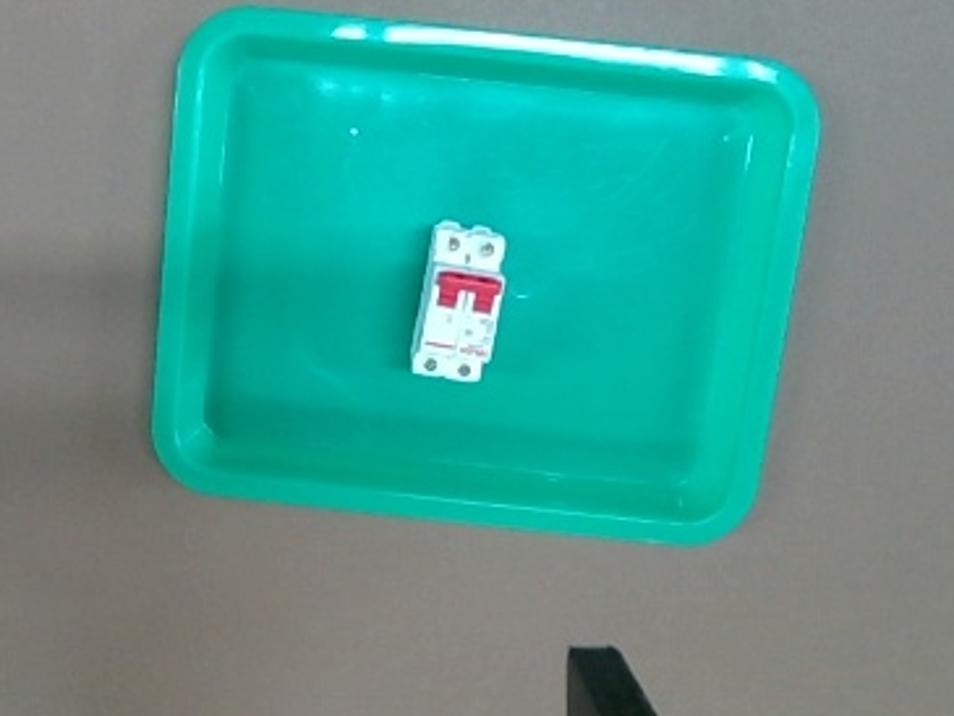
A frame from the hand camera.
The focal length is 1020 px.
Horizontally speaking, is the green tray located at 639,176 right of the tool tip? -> yes
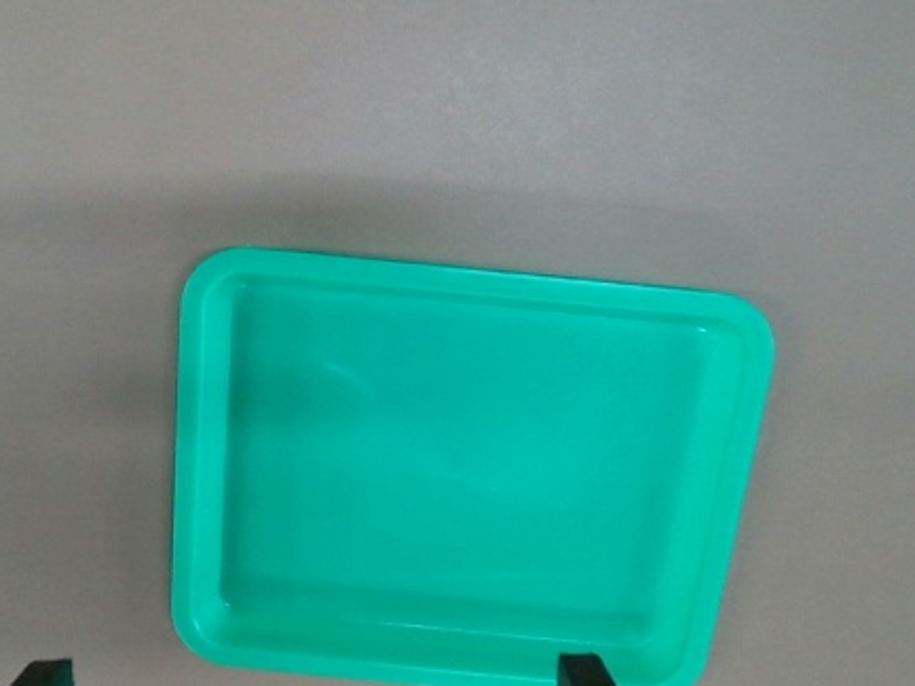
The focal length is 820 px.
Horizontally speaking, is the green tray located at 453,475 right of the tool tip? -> yes
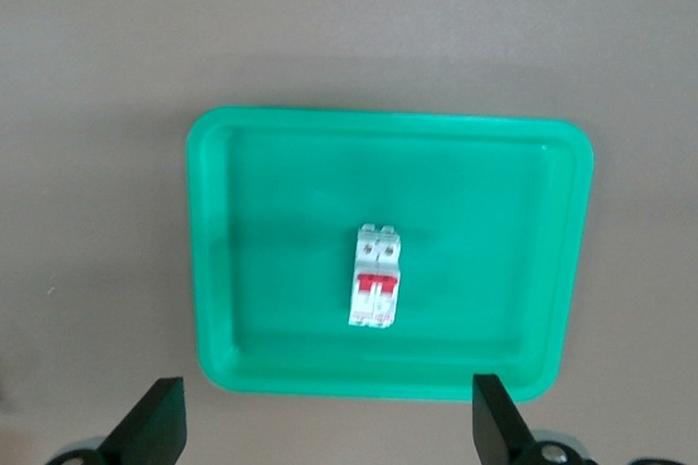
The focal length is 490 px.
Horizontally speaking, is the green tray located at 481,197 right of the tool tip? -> yes
